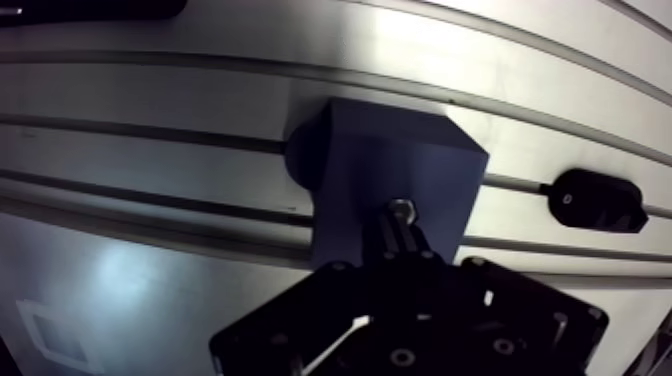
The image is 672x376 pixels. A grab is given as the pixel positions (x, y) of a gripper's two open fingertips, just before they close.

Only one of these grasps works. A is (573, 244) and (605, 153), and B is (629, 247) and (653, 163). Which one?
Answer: A

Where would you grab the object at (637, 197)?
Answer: [[596, 235], [625, 174]]

